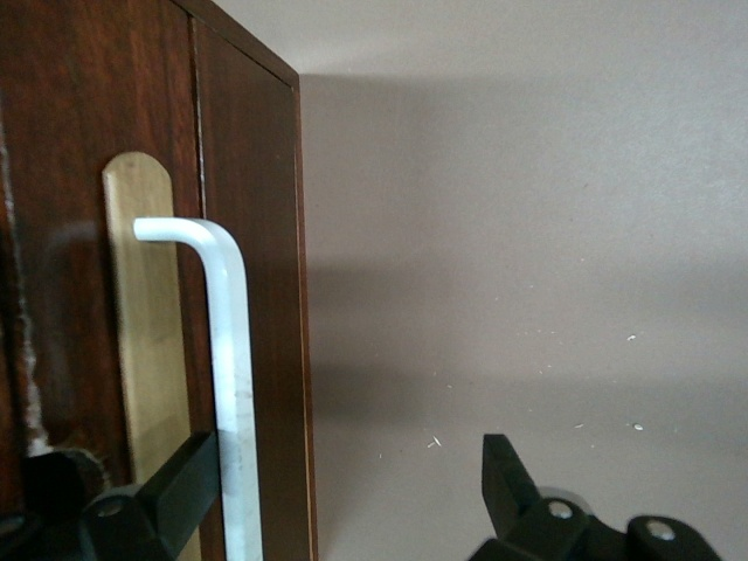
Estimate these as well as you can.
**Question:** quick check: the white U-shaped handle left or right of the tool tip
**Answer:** left

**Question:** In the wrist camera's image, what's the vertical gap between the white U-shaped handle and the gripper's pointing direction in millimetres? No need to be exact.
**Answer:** up by 77 mm

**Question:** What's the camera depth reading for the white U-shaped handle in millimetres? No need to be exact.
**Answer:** 139 mm

